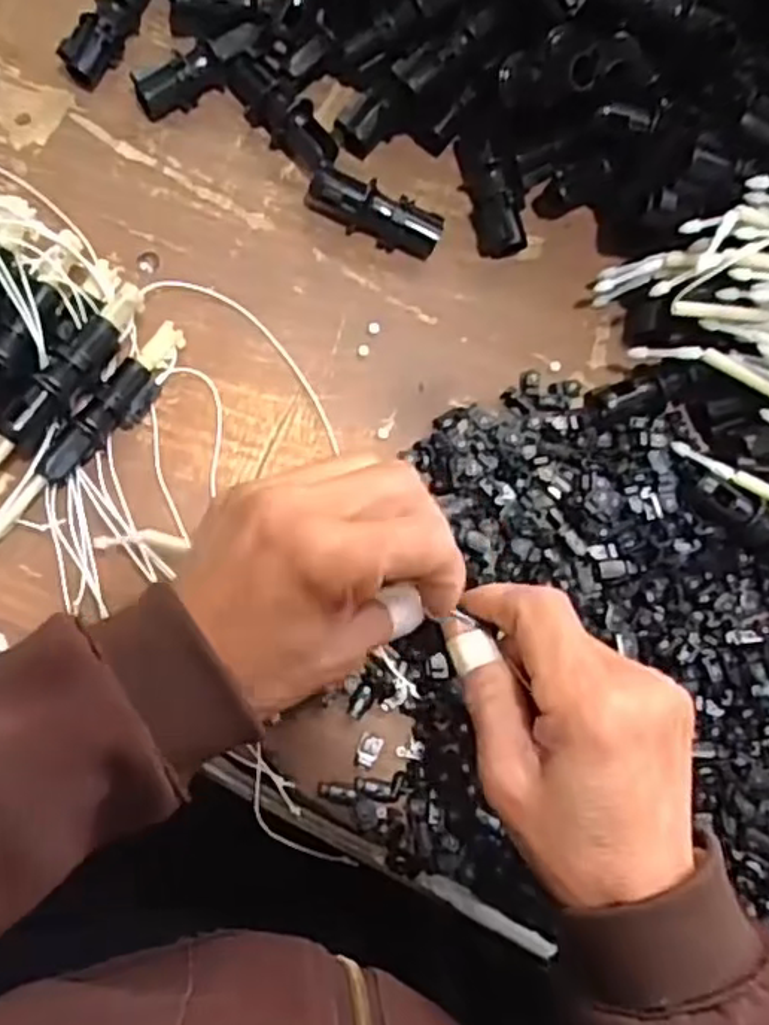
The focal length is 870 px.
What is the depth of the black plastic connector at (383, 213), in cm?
42.0
